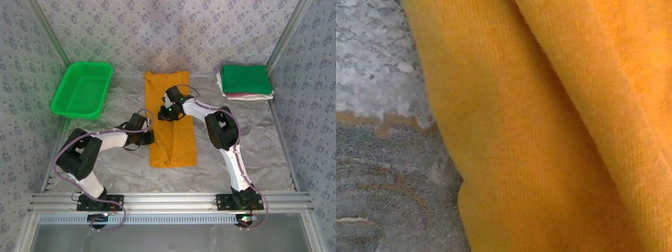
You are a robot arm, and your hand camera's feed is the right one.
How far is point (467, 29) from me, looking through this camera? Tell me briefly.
It's about 7.7 cm away.
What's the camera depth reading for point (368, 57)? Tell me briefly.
I'd say 8.2 cm.
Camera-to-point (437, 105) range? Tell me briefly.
Looks like 8.2 cm.
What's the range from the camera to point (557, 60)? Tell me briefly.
That's 7.4 cm.
